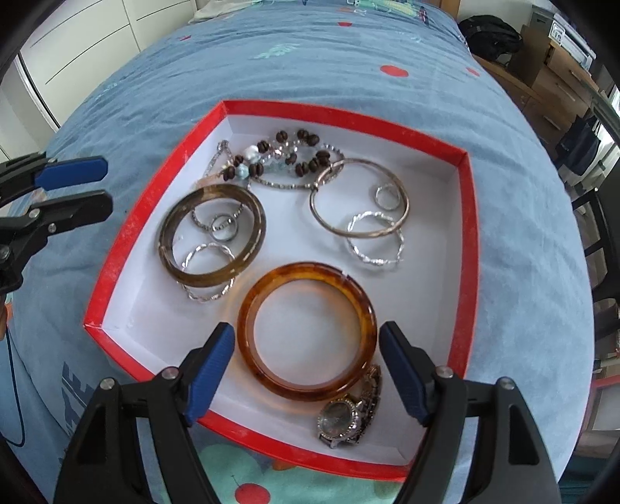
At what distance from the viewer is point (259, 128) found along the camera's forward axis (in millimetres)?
179

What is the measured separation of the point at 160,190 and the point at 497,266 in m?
0.24

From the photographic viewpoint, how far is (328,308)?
13.2cm

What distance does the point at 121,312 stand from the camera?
12.5cm

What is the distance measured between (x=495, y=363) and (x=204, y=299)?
0.19 metres

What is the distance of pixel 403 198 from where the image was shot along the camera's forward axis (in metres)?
0.15

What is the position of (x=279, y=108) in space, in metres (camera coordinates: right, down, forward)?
(-0.022, -0.120, 0.160)

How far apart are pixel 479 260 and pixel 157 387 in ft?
0.50

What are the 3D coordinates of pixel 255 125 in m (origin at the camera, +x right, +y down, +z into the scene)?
(-0.043, -0.117, 0.177)

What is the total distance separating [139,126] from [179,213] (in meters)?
0.20

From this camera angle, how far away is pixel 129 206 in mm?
162

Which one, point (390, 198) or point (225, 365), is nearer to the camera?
point (225, 365)

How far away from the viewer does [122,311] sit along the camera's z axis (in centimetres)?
12.6

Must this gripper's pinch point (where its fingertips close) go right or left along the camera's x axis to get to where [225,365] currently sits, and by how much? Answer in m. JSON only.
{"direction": "left", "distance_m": 0.039}

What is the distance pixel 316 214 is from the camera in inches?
5.82

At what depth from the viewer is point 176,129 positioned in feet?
0.65

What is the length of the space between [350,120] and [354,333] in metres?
0.15

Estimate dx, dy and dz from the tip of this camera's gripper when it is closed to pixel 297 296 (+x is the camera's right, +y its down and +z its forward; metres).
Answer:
(-0.007, -0.016, 0.006)

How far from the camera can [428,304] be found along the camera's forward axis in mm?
128

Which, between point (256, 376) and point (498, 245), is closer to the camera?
point (256, 376)

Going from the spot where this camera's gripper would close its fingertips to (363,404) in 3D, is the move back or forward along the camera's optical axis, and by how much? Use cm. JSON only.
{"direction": "back", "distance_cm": 2.6}

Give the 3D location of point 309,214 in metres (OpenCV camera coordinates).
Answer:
(0.002, -0.031, 0.155)

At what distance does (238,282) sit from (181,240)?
0.184 ft

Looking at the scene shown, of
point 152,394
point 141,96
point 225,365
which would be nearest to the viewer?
point 152,394

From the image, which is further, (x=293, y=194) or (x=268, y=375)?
(x=293, y=194)

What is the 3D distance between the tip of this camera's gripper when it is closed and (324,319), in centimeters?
1.0

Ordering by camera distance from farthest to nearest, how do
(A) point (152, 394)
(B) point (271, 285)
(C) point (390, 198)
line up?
(C) point (390, 198) > (B) point (271, 285) > (A) point (152, 394)
